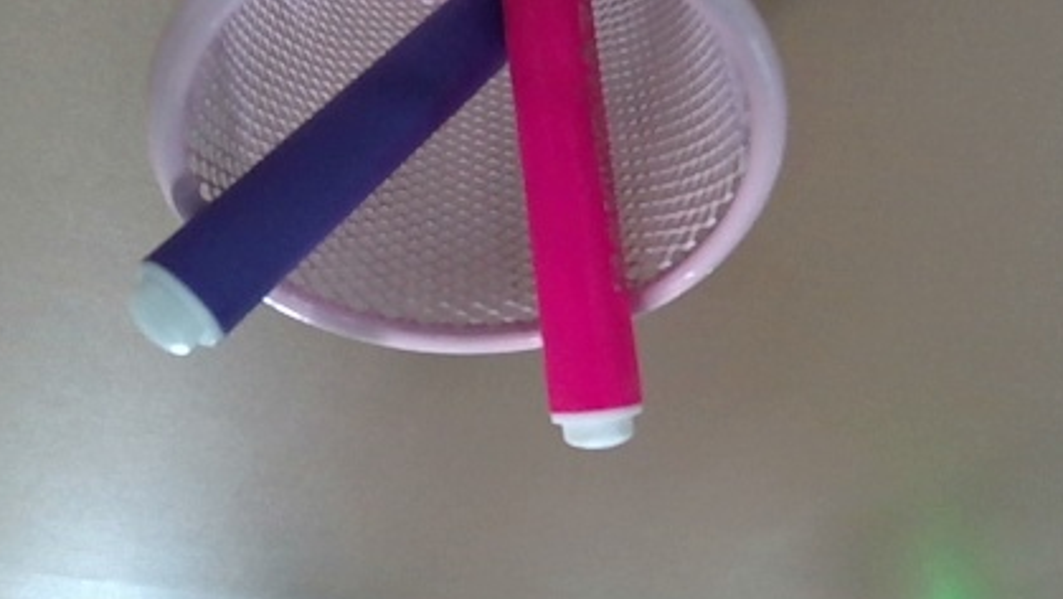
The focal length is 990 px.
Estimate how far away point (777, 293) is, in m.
0.321
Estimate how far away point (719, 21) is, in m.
0.118
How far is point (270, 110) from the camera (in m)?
0.160
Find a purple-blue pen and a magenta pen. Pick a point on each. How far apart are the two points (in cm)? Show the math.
Purple-blue pen: pixel (333, 178), depth ≈ 14.0 cm
Magenta pen: pixel (564, 196), depth ≈ 14.4 cm
Offset across the image ≈ 3.3 cm
Depth offset = 14.4 − 14.0 = 0.4 cm
Straight-line distance = √(offset across the image² + depth offset²) = √(3.3² + 0.4²) = 3.3 cm
